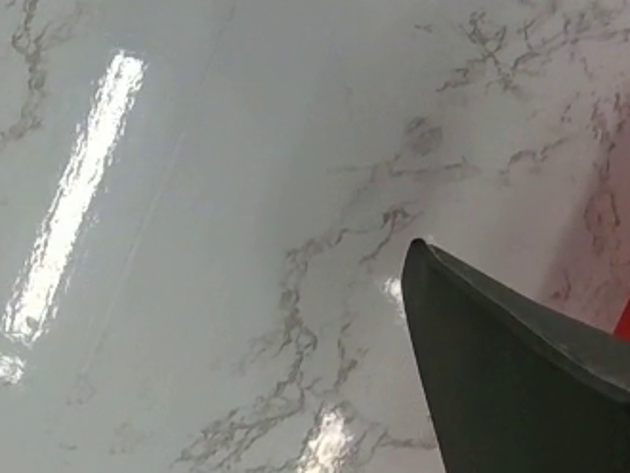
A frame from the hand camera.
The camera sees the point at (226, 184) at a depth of 27 cm.
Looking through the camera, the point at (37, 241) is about 28 cm away.
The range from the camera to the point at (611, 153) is 27 cm.
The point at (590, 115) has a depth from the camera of 27 cm.
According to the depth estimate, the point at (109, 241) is 28 cm from the camera.
